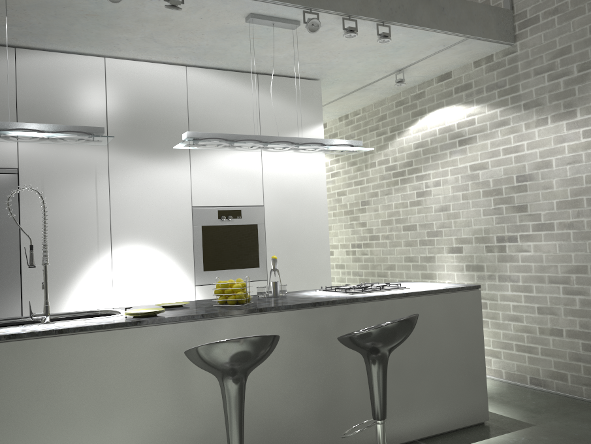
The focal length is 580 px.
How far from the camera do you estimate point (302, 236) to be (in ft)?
18.5

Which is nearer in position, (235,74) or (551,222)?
(551,222)

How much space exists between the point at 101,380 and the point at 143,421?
308mm

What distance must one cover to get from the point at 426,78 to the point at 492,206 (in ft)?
5.22

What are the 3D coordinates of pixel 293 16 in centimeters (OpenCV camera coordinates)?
(-1, -150, 422)

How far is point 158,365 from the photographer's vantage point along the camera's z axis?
120 inches

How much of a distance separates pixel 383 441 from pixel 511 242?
2.70 m

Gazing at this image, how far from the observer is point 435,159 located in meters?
6.00

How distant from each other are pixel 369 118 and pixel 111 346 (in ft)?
15.9

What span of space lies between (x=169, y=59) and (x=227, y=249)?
1.74 metres

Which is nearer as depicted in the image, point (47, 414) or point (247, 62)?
point (47, 414)

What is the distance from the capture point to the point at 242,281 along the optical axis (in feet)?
11.8

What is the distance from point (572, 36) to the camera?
14.9 feet

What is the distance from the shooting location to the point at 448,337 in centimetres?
397

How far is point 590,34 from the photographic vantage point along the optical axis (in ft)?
14.5

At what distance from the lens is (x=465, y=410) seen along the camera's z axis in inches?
158

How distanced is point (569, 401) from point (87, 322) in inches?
144

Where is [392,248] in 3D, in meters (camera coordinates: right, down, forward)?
(1.12, 0.30, 6.67)

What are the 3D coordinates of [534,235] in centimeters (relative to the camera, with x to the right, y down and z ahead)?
(204, 12, 492)

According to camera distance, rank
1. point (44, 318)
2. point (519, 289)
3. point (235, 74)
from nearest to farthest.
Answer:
point (44, 318) < point (519, 289) < point (235, 74)

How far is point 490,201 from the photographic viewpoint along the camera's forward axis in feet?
17.5

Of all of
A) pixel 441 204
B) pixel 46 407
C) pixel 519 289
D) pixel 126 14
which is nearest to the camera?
pixel 46 407

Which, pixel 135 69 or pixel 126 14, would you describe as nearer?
pixel 126 14
